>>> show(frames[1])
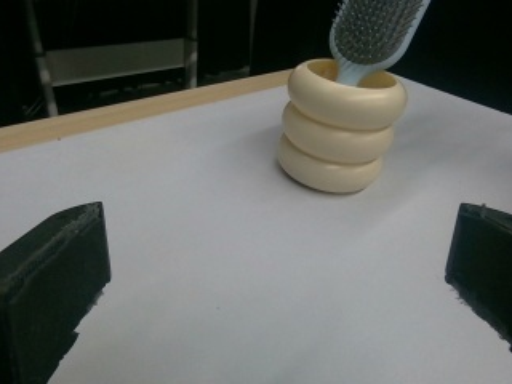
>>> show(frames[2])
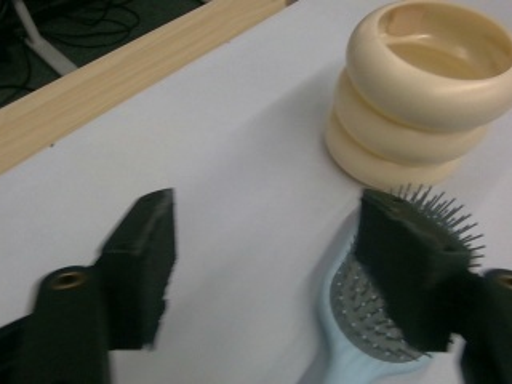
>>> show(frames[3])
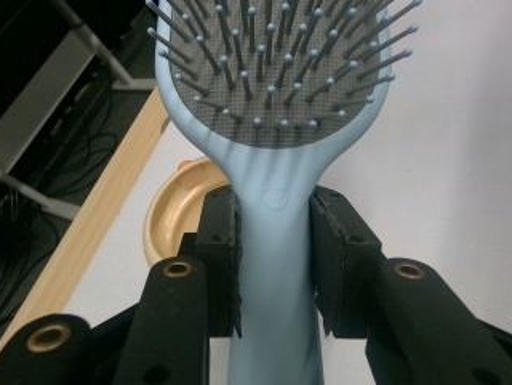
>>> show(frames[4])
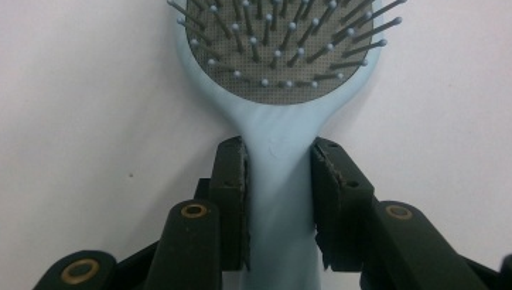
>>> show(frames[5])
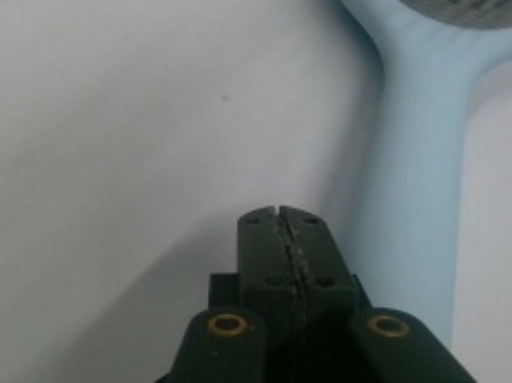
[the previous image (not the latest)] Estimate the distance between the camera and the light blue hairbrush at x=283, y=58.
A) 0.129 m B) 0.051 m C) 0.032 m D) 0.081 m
D)

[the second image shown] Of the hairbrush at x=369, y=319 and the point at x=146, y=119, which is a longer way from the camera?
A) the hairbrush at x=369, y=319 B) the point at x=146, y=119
B)

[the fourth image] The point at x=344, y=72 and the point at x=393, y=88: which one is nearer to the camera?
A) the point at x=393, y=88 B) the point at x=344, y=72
B)

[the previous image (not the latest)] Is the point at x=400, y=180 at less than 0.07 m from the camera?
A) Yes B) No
B)

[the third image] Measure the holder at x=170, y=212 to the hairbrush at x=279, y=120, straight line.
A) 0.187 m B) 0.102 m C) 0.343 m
A)

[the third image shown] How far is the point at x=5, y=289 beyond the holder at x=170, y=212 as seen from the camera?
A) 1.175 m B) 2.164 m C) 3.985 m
A)

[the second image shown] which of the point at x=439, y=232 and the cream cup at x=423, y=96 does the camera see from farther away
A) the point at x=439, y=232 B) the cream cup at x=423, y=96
B)

